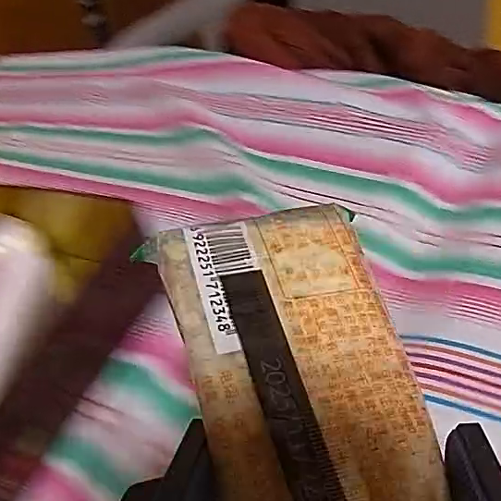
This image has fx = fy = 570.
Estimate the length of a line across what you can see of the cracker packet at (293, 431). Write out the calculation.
Physical span ≈ 4.5 cm
Edges: (212, 458), (419, 392)
Span in pixels = sqrt((419 - 212)^2 + (458 - 392)^2) = 217 px
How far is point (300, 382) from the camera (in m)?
0.11
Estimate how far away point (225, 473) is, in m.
0.10
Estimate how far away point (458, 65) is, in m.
0.45
